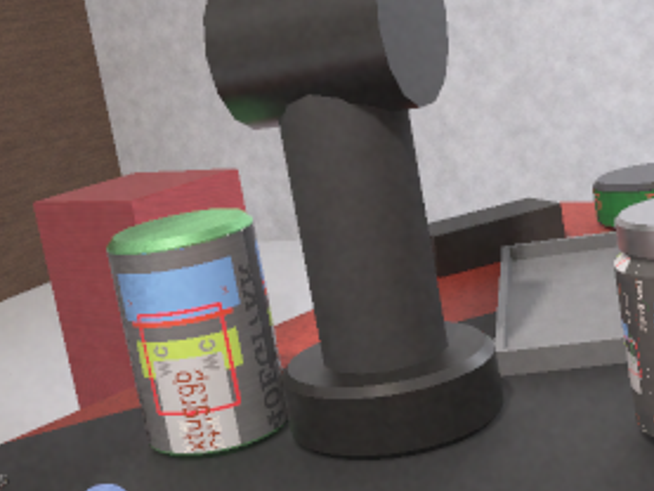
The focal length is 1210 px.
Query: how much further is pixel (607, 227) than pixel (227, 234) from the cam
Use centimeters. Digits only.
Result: 32.9
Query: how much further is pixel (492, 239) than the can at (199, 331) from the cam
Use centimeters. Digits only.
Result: 29.2
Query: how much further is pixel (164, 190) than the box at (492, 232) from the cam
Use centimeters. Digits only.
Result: 133.4
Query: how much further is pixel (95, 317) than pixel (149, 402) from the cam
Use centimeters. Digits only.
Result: 173.4
